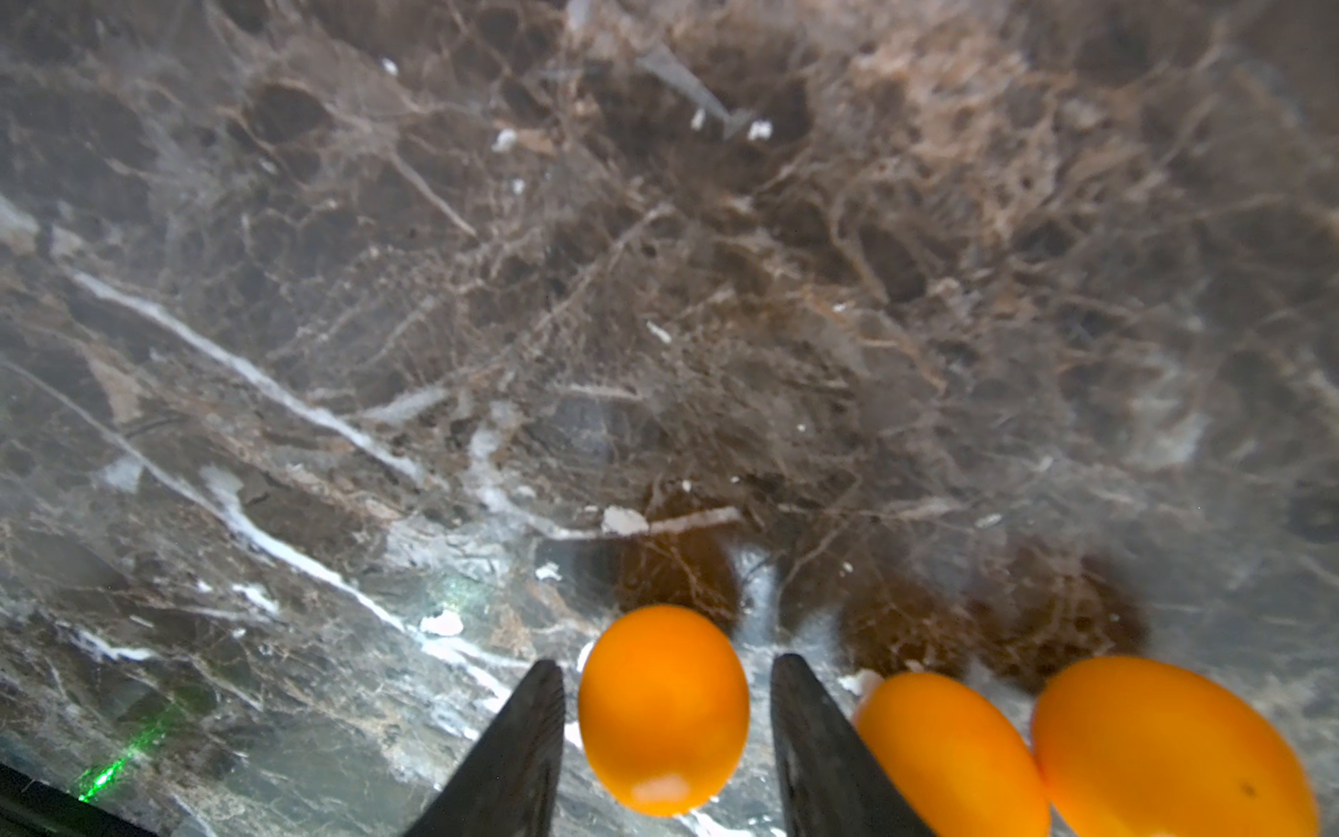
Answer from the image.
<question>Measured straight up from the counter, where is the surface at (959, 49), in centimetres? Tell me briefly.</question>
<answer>The surface at (959, 49) is 0.0 centimetres above the counter.</answer>
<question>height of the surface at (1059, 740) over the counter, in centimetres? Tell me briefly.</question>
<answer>Relative to the counter, the height of the surface at (1059, 740) is 1.6 centimetres.</answer>
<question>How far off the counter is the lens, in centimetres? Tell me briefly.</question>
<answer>The camera is 8.0 centimetres above the counter.</answer>
